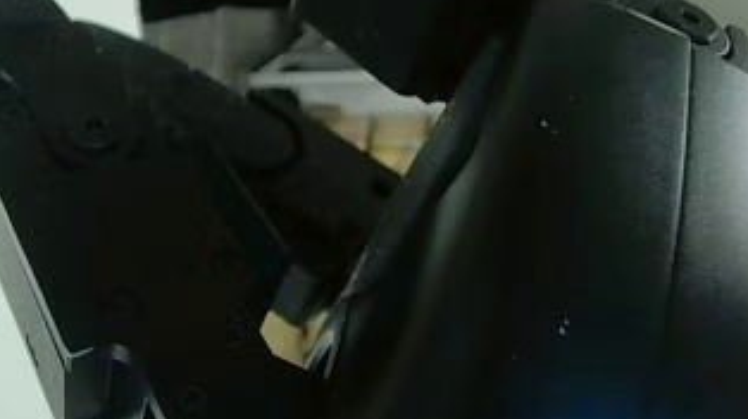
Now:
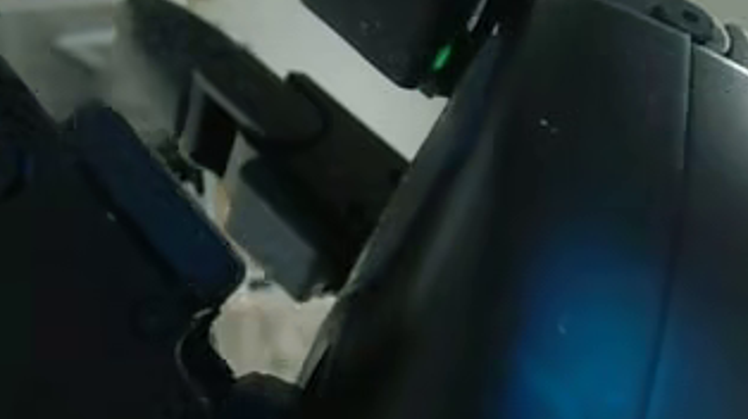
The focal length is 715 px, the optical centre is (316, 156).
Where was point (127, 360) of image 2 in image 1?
on the gripper
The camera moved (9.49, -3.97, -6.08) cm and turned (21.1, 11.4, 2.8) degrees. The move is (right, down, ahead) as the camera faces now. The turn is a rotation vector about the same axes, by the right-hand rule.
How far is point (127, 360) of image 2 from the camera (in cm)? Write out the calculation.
Same point in image 1: it moves with the camera, so can't triangulate
Depth by eye: about 7.1 cm
